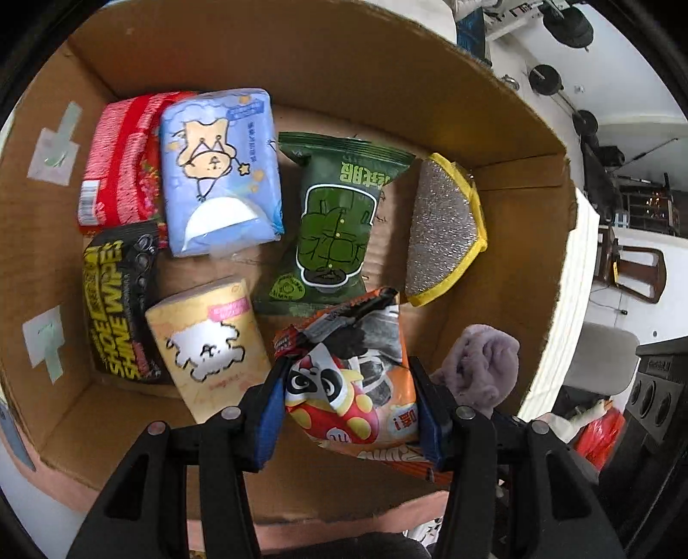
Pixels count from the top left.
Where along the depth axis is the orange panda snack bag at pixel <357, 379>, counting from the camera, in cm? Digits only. 9.1
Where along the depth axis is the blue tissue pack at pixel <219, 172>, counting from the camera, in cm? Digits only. 12.8
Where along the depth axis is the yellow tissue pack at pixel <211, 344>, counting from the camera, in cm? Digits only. 13.1
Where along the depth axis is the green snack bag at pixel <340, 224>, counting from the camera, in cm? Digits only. 13.8
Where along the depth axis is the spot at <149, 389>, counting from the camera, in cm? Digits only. 15.8
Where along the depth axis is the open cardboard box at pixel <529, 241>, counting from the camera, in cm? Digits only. 15.5
